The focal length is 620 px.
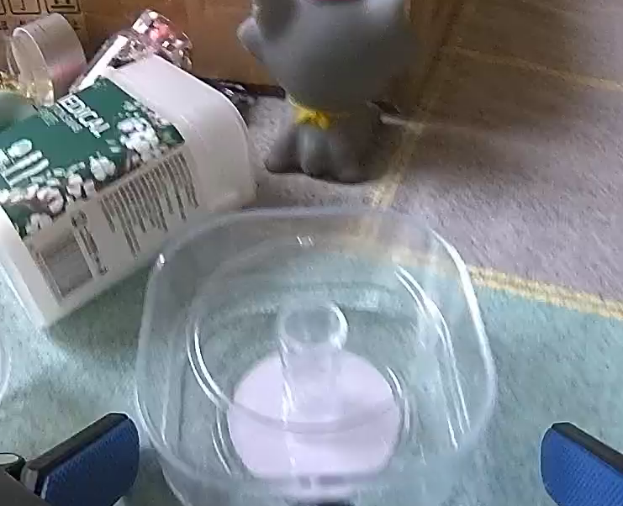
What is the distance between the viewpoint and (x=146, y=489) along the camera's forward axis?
143 millimetres

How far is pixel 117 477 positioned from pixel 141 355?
0.190 ft

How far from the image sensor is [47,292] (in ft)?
0.538

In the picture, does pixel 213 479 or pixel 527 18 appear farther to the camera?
pixel 527 18

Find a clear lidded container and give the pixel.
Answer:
(318,366)

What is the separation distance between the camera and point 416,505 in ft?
0.459

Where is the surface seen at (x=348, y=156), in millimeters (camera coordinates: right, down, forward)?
(13, -34, 222)

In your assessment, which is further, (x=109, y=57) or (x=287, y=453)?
(x=109, y=57)

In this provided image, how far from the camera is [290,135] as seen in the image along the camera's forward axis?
8.75 inches

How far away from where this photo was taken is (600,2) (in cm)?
36.6

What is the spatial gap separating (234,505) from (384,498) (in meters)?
0.036

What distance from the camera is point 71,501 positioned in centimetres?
9.7

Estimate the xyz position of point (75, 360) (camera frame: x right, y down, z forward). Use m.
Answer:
(-0.069, 0.030, 0.171)

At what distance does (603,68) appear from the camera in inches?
11.67

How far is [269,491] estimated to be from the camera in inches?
5.51

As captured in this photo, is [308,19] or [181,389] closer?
[181,389]

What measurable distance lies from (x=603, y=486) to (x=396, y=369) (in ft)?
0.260

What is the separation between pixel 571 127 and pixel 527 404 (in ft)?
0.477
